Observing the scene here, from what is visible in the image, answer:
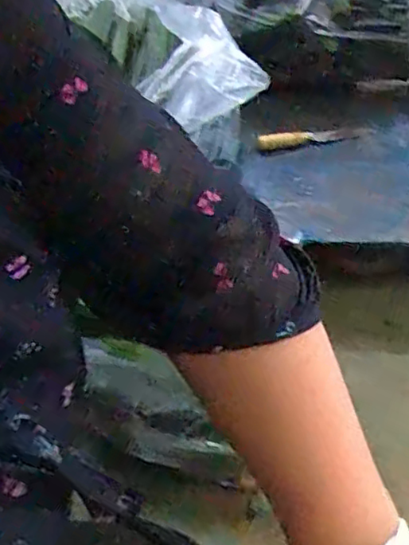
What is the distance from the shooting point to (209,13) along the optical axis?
2.871 ft

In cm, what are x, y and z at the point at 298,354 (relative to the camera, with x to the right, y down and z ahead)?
(5.0, 4.3, 31.8)

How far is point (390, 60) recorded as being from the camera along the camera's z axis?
951 mm

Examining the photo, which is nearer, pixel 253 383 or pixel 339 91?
pixel 253 383

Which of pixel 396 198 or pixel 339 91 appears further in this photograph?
pixel 339 91

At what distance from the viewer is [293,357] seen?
1.041 ft

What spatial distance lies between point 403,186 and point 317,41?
27.8 cm

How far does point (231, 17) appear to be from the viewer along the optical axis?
3.330ft

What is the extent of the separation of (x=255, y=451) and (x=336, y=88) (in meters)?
0.81

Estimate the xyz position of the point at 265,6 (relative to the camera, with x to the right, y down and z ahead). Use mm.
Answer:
(100, -441, 957)

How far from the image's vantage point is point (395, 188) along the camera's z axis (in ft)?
2.95

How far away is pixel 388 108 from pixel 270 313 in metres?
0.77

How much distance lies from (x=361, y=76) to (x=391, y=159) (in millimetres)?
148

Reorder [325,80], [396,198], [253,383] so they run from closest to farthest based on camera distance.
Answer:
[253,383], [396,198], [325,80]

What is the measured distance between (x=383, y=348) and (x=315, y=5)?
0.55 m

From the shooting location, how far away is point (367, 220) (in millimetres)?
850

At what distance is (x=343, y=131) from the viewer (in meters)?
0.98

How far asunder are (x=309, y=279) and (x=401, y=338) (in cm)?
60.2

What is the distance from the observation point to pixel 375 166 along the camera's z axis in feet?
3.09

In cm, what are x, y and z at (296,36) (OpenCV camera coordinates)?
(15.2, -39.2, 95.8)

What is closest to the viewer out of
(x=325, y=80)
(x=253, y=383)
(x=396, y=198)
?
(x=253, y=383)

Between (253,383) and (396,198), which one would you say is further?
(396,198)

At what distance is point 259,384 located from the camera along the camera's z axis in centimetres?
31.9
